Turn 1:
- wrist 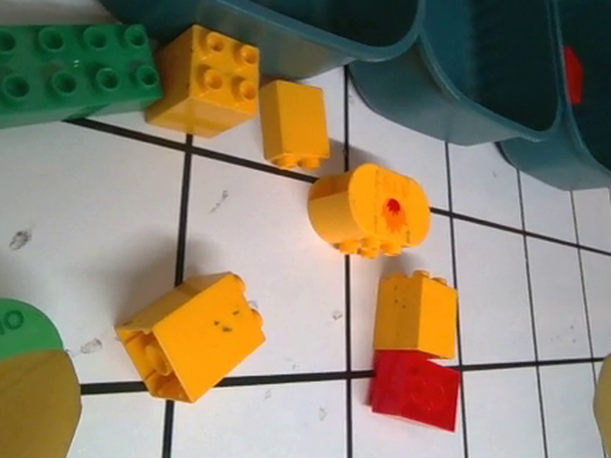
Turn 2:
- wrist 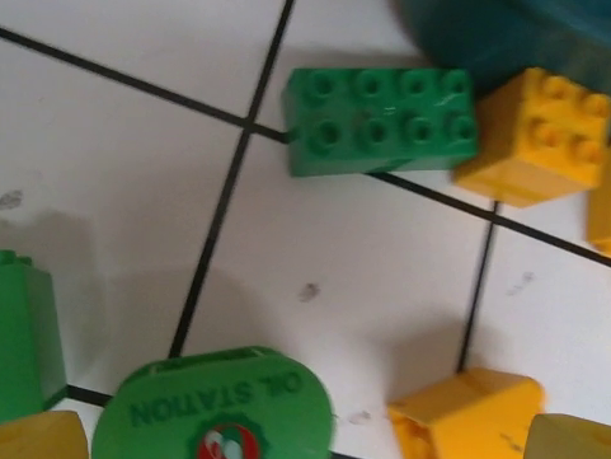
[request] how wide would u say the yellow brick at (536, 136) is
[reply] 4.5 centimetres.
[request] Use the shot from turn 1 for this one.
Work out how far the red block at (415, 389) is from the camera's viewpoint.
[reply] 28.3 centimetres.
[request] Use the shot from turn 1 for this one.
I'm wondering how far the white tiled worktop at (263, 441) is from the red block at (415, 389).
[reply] 8.4 centimetres.
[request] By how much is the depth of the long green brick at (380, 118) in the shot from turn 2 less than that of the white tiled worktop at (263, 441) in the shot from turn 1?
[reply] 8.2 centimetres.
